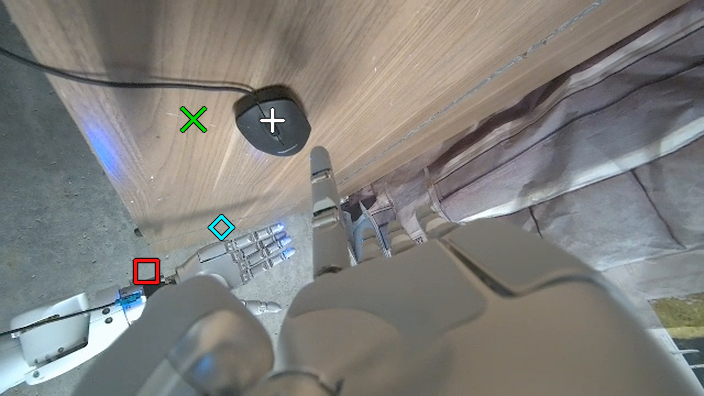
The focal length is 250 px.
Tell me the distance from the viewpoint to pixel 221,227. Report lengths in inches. That's 28.1 in.
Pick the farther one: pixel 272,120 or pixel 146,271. Pixel 146,271 is more distant.
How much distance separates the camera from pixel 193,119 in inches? Approximately 8.3 in.
